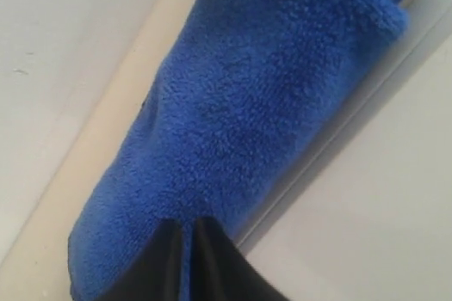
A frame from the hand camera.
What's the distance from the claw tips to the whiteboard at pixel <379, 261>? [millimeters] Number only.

57

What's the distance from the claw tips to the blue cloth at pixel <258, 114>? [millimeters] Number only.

47

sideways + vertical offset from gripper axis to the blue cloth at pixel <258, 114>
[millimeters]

18 right, then 41 up

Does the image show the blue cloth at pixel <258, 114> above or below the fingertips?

above

